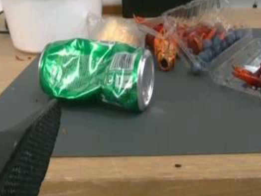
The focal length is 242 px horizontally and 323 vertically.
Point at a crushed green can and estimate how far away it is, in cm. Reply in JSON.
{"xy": [97, 72], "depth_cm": 29.7}
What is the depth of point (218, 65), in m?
0.366
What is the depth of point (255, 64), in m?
0.388
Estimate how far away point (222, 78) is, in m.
0.336
